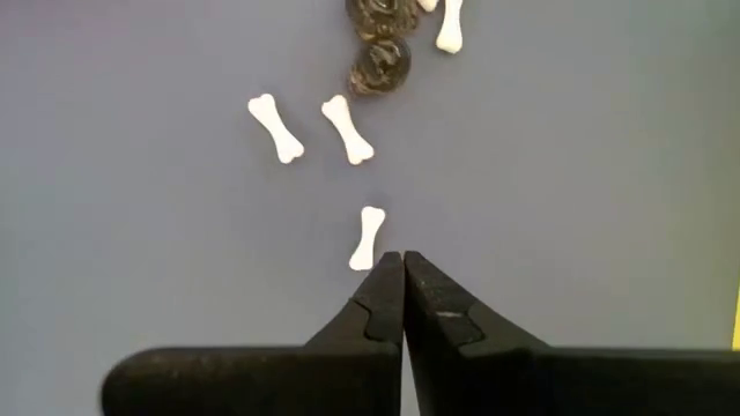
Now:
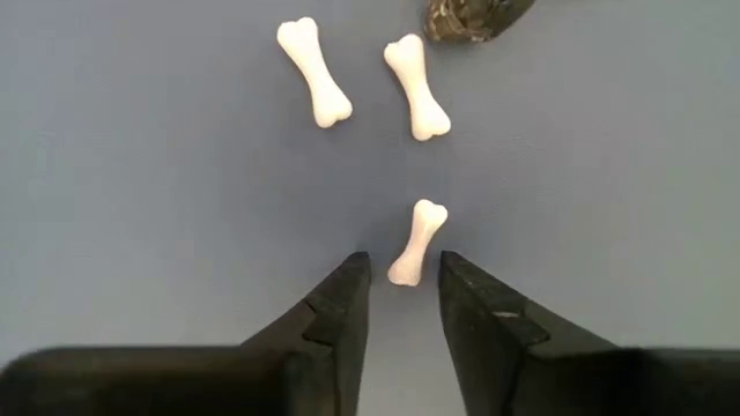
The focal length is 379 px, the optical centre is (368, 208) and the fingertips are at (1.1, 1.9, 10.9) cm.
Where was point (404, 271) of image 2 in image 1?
[360, 260]
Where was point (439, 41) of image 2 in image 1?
[357, 97]
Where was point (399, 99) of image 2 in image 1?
[336, 138]
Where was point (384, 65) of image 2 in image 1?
[323, 116]
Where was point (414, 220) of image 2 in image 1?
[363, 221]
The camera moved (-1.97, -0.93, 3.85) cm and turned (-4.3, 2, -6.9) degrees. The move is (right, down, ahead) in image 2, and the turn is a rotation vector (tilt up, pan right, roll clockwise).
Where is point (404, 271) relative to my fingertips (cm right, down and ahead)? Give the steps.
Match in image 1: (360, 260)
Lens distortion: small
Without the rotation = (360, 260) rotated by (4.3, -2, 6.9) degrees = (342, 229)
Disparity in x = 342 - 404 = -62 px
Pixels from centre = 342 - 368 = -26 px
Depth = (focal length × move right - pixels from centre × move ahead) / disparity = (379 × (-1.97) - (-26) × 3.85) / (-62) = (-746.63 - (-100.1)) / (-62) = -646.53 / (-62) = 10.4 cm
Right of the camera = (x - centre x) × depth / focal length = (404 - 368) × 10.4 / 379 = 1.0 cm
Down from the camera = (y - centre y) × depth / focal length = (271 - 208) × 10.4 / 379 = 1.7 cm
Offset = (right, down, depth) - fingertips = (1.0, 1.7, 10.4) - (1.1, 1.9, 10.9) = (-0.1, -0.2, -0.5) cm
If I closed now, would that point be between the fingertips? yes
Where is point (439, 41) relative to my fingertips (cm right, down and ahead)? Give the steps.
Match in image 1: (357, 97)
Lens distortion: small
Without the rotation = (357, 97) rotated by (4.3, -2, 6.9) degrees = (359, 64)
Disparity in x = 359 - 439 = -80 px
Pixels from centre = 359 - 368 = -9 px
Depth = (focal length × move right - pixels from centre × move ahead) / disparity = (379 × (-1.97) - (-9) × 3.85) / (-80) = (-746.63 - (-34.65)) / (-80) = -711.98 / (-80) = 8.9 cm
Right of the camera = (x - centre x) × depth / focal length = (439 - 368) × 8.9 / 379 = 1.7 cm
Down from the camera = (y - centre y) × depth / focal length = (41 - 208) × 8.9 / 379 = -3.9 cm
Offset = (right, down, depth) - fingertips = (1.7, -3.9, 8.9) - (1.1, 1.9, 10.9) = (0.6, -5.8, -2.0) cm
If I closed now, would that point be between the fingertips? no
